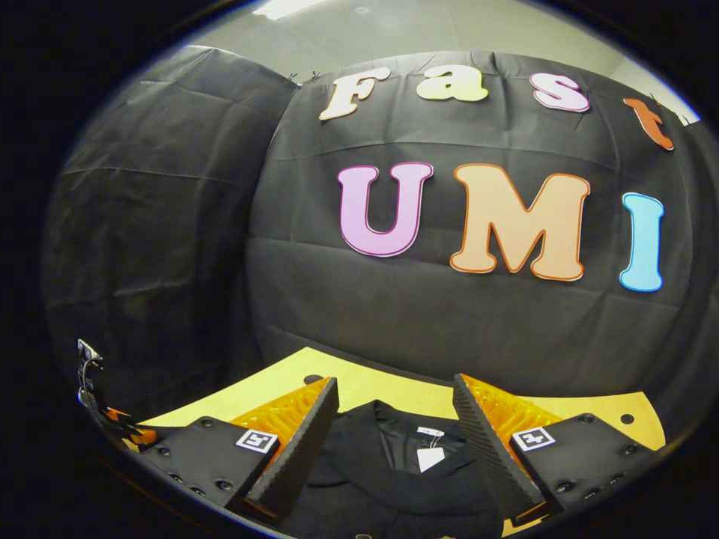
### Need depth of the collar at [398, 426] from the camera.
0.40 meters

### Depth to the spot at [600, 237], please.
0.37 meters

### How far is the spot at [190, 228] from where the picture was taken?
0.82 meters

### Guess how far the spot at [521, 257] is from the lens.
0.49 meters

